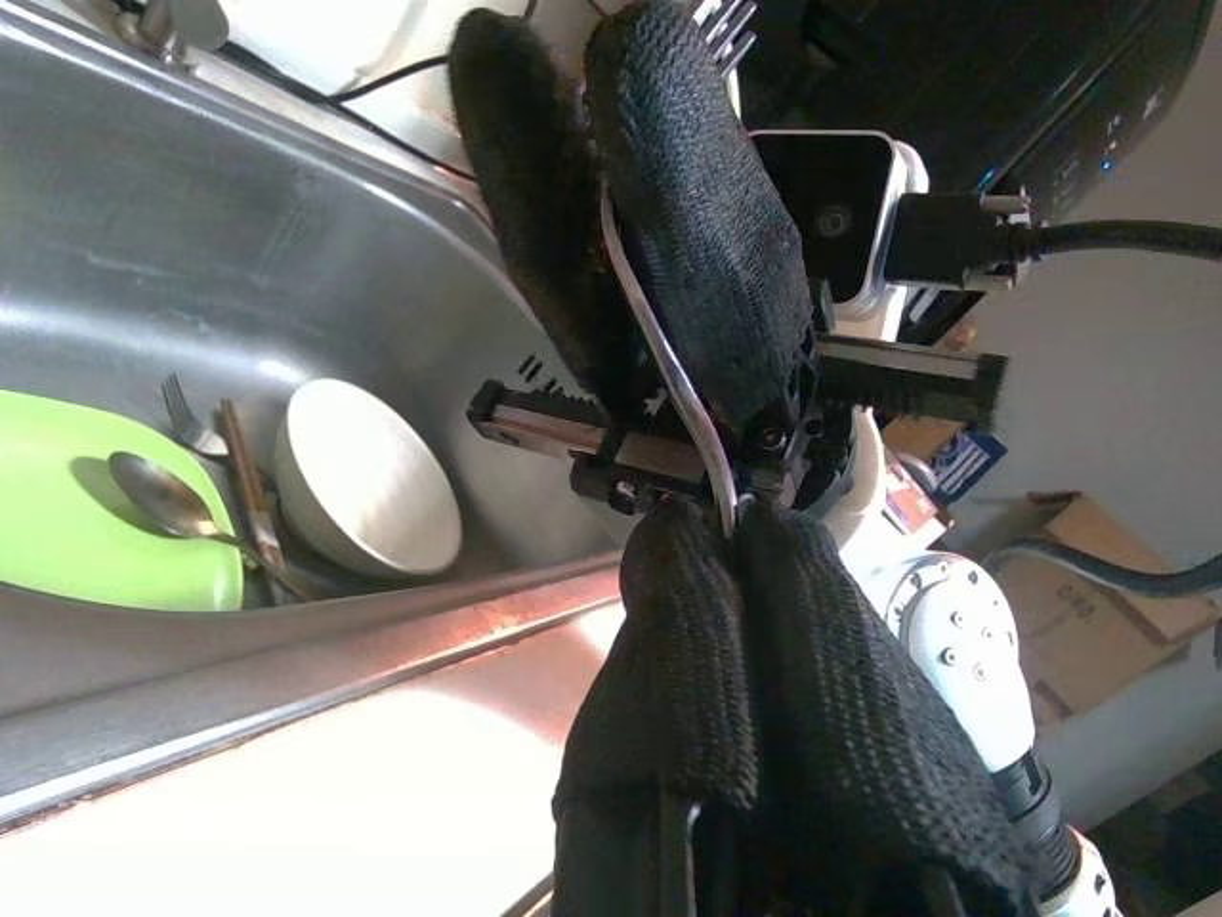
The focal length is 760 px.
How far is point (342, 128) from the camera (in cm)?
60.0
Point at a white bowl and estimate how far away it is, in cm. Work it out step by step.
Location: (369, 480)
Endpoints: (284, 410), (444, 570)
Span in pixels = sqrt((444 - 284)^2 + (570 - 410)^2) = 226 px
Actual span ≈ 15.5 cm
Distance from the camera = focal length * actual span / span in pixels = 760 * 15.5 / 226 = 52.1 cm
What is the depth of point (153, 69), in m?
0.435
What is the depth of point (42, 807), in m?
0.147
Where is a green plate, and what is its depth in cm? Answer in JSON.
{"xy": [86, 526], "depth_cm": 39.0}
